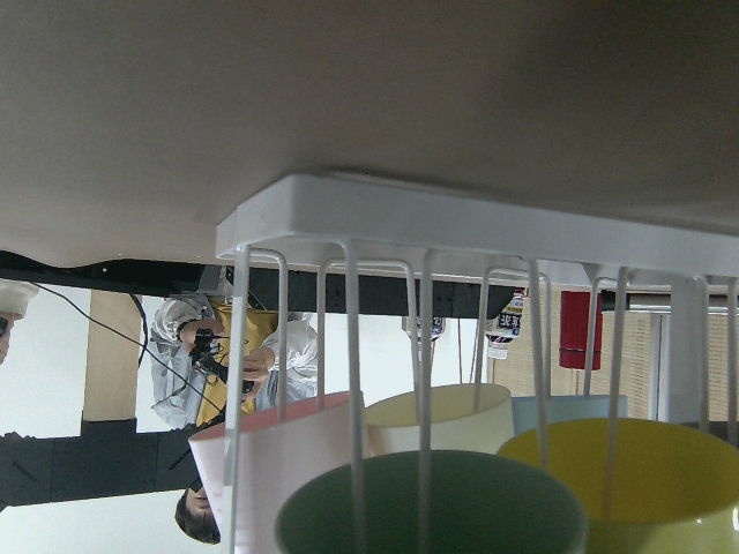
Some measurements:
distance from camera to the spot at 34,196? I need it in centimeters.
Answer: The camera is 17.8 cm from the spot at 34,196.
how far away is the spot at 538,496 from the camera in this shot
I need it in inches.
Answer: Looks like 5.6 in.
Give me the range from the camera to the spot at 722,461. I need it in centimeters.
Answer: Estimated at 16.8 cm.
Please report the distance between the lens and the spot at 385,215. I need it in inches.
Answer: Around 5.1 in.
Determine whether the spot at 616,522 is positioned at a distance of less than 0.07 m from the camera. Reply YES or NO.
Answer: NO
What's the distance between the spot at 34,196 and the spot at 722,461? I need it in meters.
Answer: Best guess: 0.238 m.
